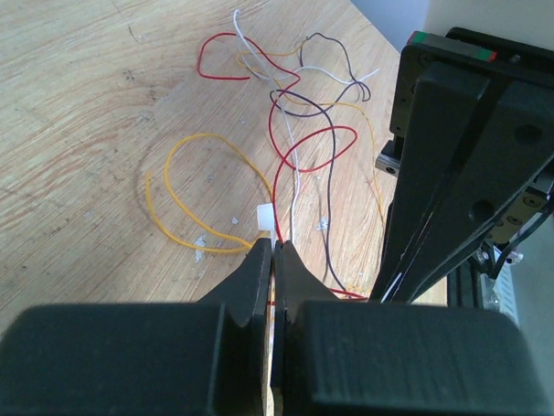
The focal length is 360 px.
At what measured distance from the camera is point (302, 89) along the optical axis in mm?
372

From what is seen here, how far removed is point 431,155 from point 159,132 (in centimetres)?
17.6

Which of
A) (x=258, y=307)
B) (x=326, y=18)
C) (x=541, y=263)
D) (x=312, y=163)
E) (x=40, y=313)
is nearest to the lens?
(x=40, y=313)

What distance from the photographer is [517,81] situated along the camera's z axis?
114 millimetres

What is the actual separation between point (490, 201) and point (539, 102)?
37 mm

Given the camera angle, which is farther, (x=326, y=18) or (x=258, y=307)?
(x=326, y=18)

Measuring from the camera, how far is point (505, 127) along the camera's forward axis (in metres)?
0.114

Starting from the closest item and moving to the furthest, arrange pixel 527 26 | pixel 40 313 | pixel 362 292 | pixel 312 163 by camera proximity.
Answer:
pixel 40 313 < pixel 527 26 < pixel 362 292 < pixel 312 163

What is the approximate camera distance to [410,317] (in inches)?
1.31

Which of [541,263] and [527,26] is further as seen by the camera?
[541,263]

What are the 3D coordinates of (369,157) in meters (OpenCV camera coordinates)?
(0.102, -0.056, 0.396)

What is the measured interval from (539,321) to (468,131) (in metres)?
0.472

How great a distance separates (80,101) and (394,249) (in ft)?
0.653

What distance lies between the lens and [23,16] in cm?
21.6

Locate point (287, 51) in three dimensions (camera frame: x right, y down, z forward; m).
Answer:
(0.011, -0.170, 0.387)

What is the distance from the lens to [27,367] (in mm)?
30

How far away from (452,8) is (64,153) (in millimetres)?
197

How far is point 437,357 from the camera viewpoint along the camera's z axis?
31mm

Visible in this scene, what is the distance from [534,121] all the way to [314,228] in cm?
19.5

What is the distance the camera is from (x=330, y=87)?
411 mm

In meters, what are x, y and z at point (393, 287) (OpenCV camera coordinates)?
(0.051, 0.035, 0.157)

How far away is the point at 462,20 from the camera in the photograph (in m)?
0.123
